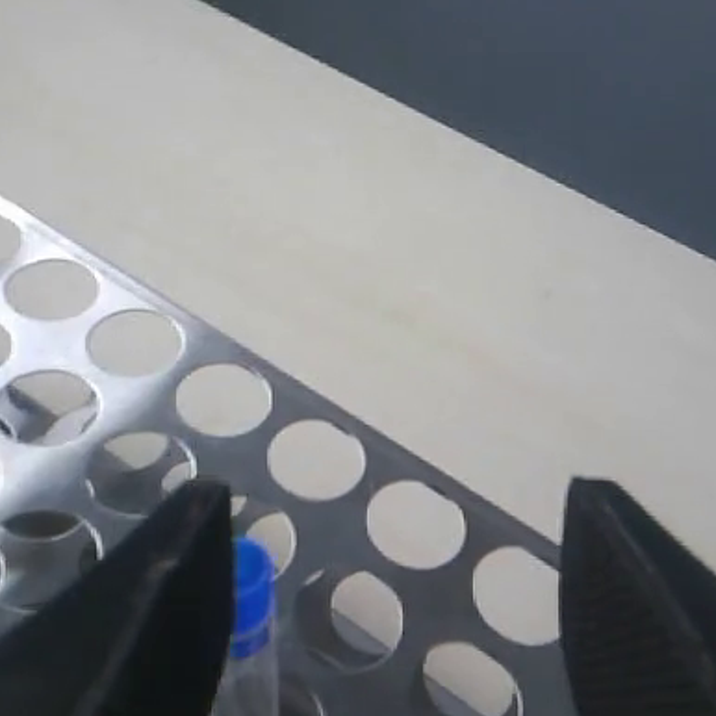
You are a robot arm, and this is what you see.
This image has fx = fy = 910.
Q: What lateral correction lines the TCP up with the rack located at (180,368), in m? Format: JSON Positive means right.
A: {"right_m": -0.050}
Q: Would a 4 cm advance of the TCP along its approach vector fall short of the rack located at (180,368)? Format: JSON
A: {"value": true}
